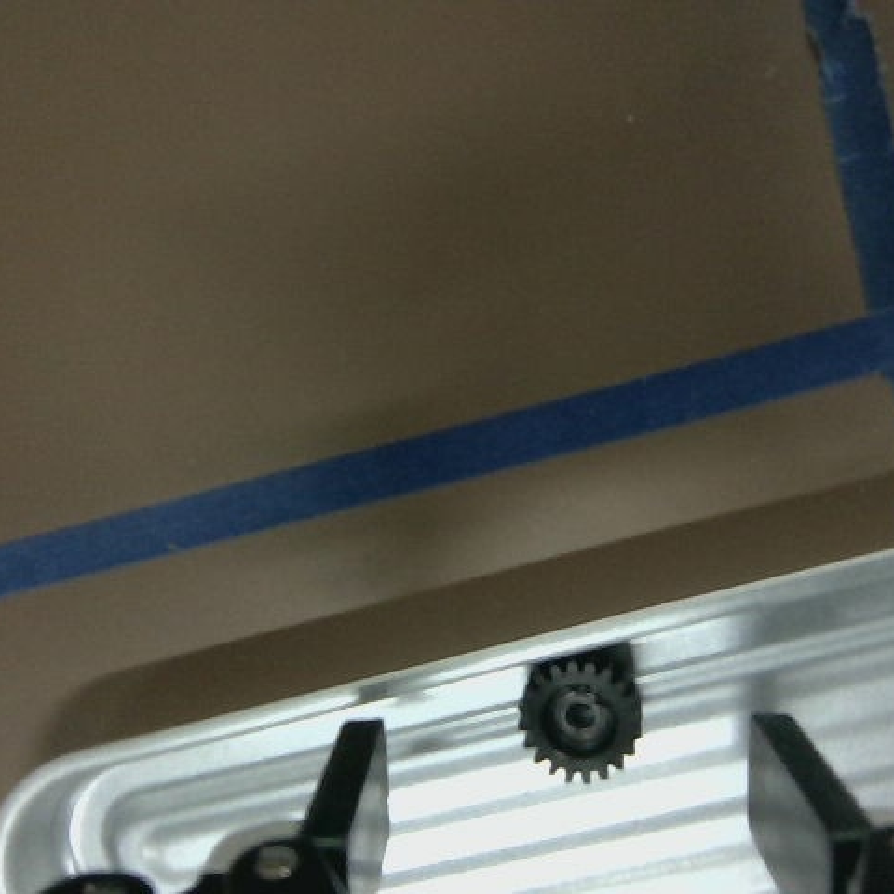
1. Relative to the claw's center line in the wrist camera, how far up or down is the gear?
You need 0.012 m up.
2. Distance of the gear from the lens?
About 0.152 m.
